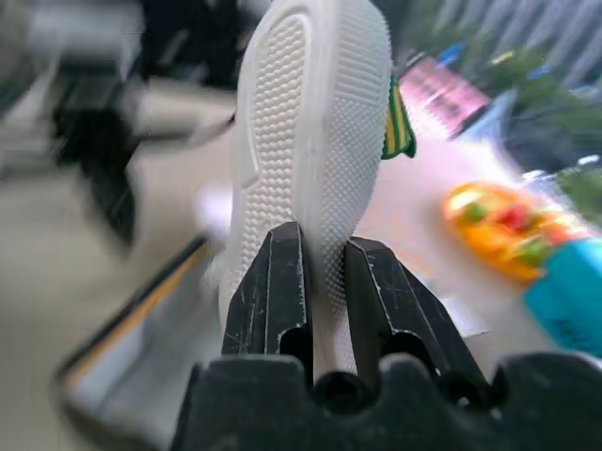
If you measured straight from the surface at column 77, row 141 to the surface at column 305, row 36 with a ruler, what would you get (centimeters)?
roughly 18.1 cm

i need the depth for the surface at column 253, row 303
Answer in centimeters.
roughly 6.6 cm

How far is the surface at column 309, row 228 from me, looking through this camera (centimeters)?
roughly 9.2 cm

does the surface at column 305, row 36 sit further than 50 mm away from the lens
yes

